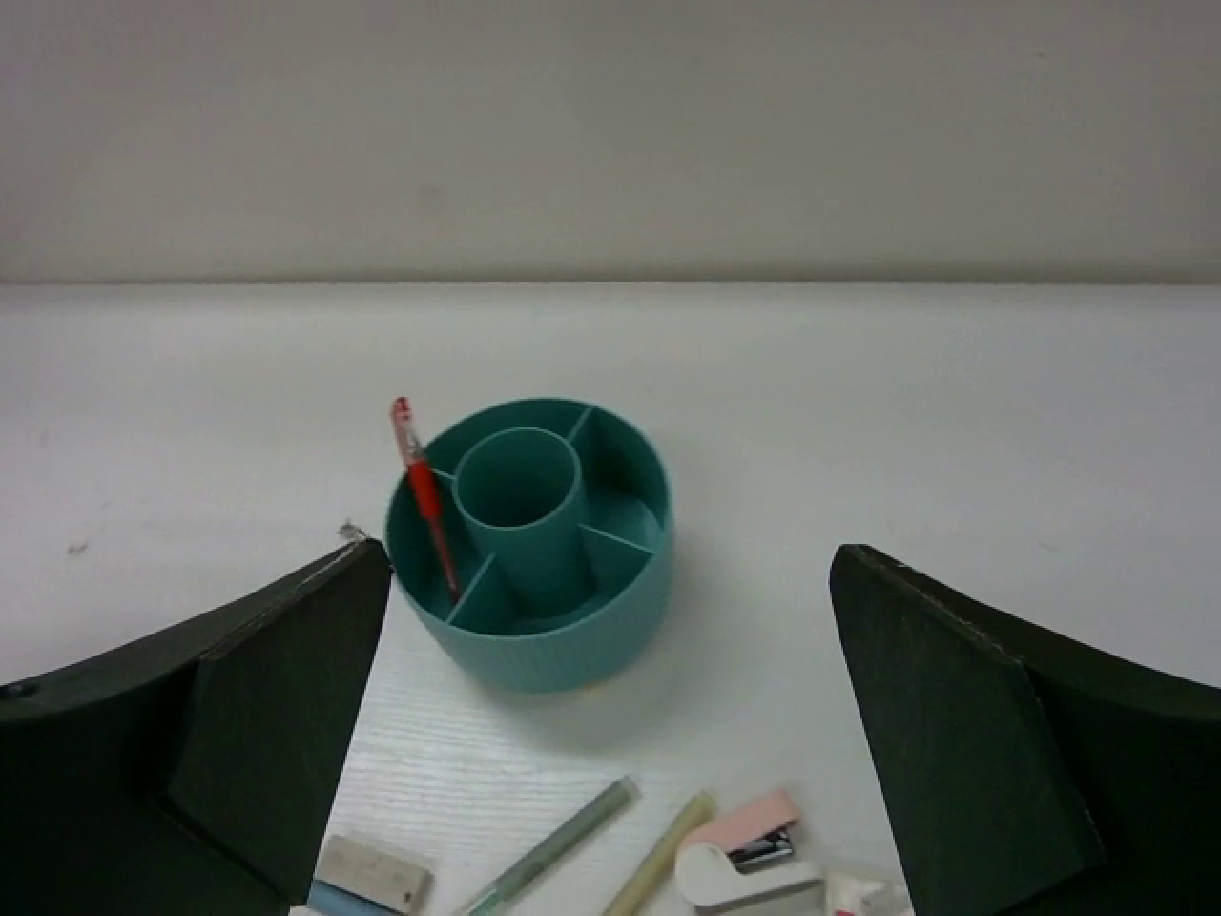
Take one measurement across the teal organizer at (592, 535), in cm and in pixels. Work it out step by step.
Physical span ≈ 16.0 cm
Edges: (530, 399), (530, 691)
Apparent span = 691 − 399 = 292 px
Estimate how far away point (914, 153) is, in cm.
51.6
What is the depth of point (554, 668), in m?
0.37
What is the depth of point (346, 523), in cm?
50.8
